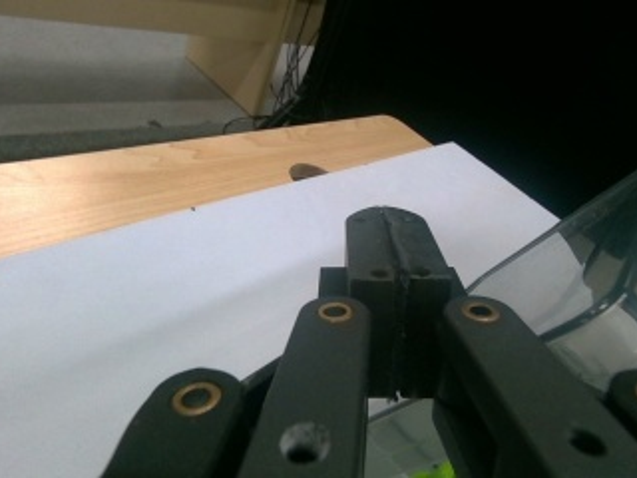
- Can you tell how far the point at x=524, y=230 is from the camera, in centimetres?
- Looks like 46 centimetres.
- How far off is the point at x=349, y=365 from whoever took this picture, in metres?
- Roughly 0.06 metres.
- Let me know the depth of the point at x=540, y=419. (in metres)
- It's 0.05 metres away.
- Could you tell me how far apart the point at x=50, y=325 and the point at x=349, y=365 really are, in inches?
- Just about 8 inches.
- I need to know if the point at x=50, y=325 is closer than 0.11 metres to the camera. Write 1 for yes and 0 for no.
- 0
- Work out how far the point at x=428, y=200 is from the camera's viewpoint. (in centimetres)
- Roughly 43 centimetres from the viewpoint.
